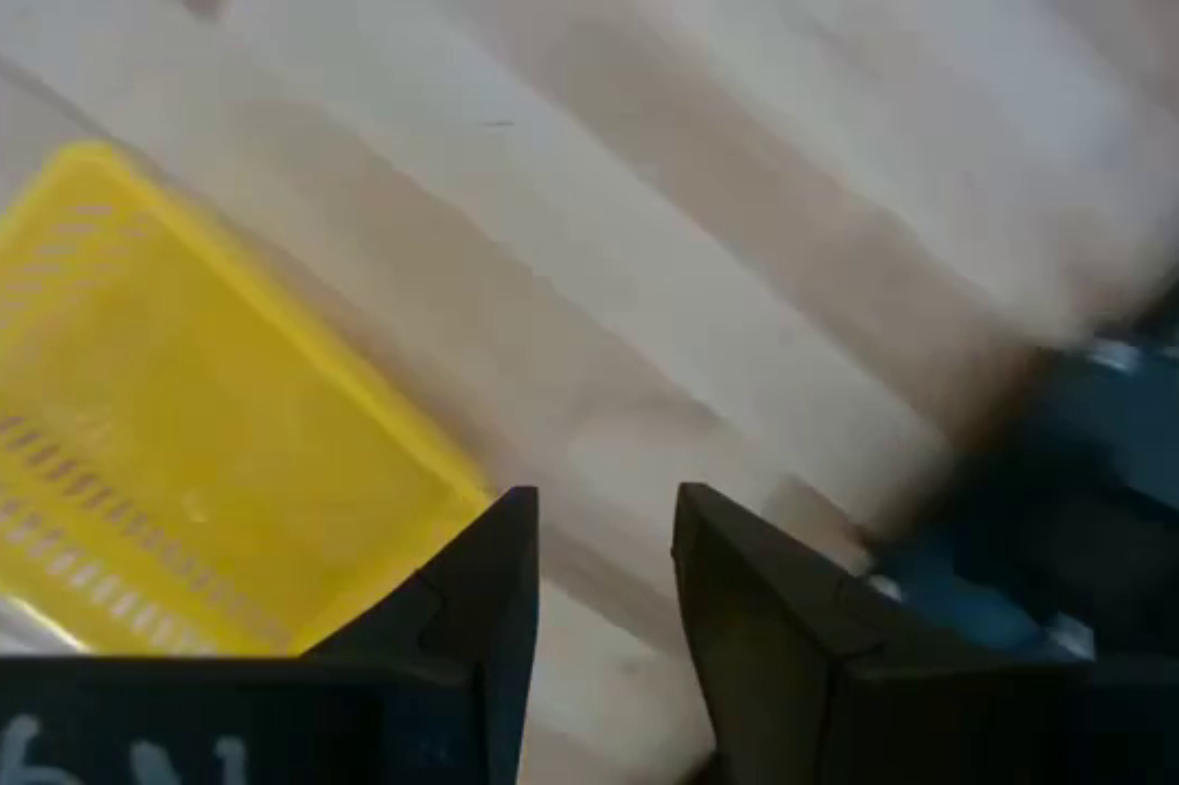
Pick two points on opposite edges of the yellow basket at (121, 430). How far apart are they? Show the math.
True size: about 12.2 cm
Opposite edges: (28, 609), (292, 304)
Size in the image = sqrt((292 - 28)^2 + (609 - 304)^2) = 403 px
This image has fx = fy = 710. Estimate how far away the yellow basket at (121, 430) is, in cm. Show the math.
Depth = focal length * true size / size in the image = 710 * 12.2 / 403 = 21.5 cm
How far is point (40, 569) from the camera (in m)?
0.220
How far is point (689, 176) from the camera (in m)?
0.232
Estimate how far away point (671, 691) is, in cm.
30.1
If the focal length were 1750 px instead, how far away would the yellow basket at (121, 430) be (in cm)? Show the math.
Depth = focal length * true size / size in the image = 1750 * 12.2 / 403 = 53.0 cm
